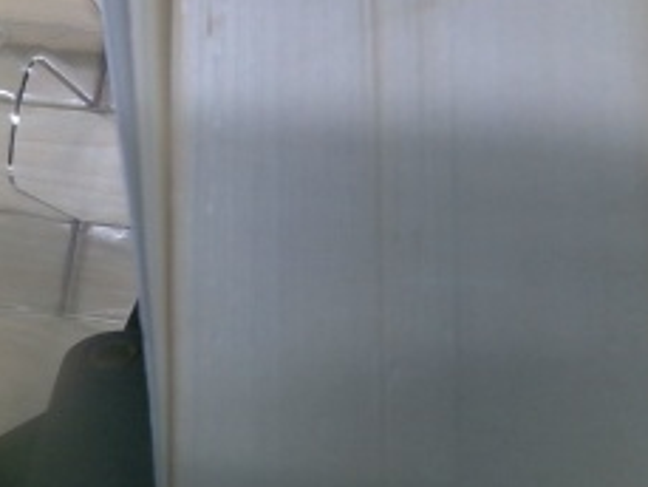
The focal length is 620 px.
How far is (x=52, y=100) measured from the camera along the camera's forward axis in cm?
28.8

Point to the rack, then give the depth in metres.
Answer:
(4, 205), 0.282 metres

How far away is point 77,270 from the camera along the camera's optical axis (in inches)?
11.02

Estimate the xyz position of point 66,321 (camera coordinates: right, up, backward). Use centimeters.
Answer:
(-11.9, -3.6, -27.7)

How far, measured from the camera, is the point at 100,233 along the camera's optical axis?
0.282 meters

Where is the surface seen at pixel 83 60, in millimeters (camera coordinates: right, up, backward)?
(-118, 90, -290)

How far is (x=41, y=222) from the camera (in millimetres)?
282

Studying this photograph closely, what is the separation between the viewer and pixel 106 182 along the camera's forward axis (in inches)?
11.19

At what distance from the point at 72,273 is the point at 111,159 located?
57 millimetres

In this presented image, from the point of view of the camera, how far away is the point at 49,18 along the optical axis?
291 millimetres

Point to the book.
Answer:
[442, 205]

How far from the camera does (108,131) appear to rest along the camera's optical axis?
28.7 cm

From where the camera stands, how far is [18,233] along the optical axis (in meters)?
0.281
